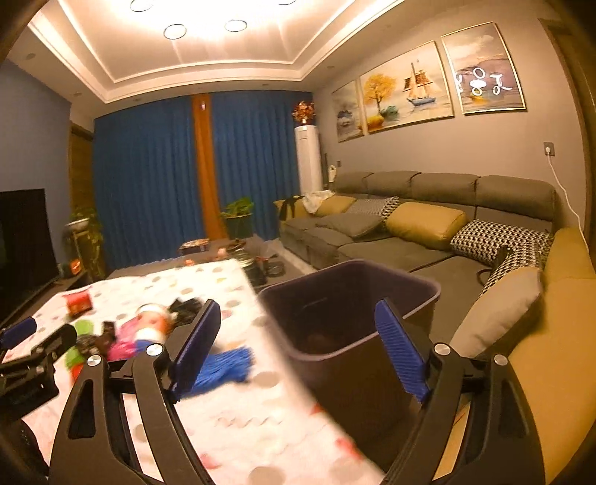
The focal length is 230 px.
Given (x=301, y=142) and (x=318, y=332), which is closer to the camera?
(x=318, y=332)

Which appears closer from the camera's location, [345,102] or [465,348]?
[465,348]

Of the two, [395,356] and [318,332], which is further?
[318,332]

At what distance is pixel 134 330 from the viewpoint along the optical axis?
267mm

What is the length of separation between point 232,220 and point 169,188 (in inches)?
82.20

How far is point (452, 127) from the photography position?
1398 mm

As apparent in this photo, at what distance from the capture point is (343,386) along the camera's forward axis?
0.224 metres

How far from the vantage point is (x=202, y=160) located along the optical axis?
2956 millimetres

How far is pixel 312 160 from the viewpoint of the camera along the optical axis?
3.247 metres

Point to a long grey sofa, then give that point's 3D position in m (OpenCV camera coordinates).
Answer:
(390, 231), at (0.757, -0.104, 1.740)

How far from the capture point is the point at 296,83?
2.920 m

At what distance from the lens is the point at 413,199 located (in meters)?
1.823

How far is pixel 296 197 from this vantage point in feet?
9.651

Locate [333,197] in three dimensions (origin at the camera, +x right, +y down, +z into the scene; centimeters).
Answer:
(43.6, -55.2, 267.7)

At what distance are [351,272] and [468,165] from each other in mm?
1693

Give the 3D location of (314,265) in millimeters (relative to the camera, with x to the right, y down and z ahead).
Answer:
(167, 196, 2161)

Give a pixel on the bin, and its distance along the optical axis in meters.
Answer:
(346,298), 0.462 meters

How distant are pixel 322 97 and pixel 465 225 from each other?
9.660 ft

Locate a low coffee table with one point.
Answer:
(209, 255)

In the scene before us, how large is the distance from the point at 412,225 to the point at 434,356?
5.452 ft
